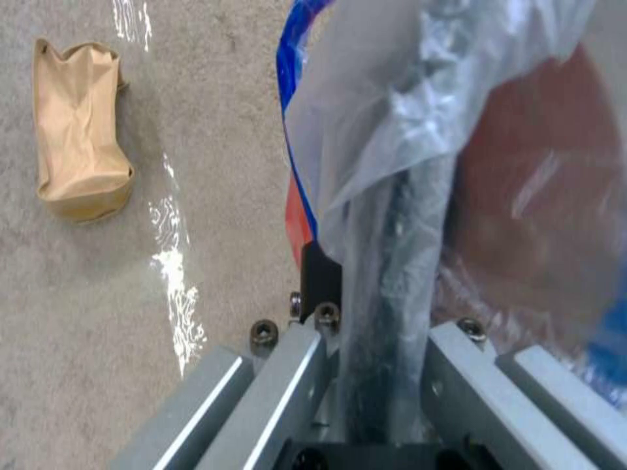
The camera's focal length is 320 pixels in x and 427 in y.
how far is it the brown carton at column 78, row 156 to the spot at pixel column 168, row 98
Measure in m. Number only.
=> 0.124
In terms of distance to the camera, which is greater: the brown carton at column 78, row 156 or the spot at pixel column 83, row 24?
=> spot at pixel column 83, row 24
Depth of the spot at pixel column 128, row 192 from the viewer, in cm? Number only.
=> 39.5
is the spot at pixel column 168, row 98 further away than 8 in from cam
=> yes
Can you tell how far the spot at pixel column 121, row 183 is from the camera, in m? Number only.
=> 0.345
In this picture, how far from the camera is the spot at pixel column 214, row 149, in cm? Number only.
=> 43.0
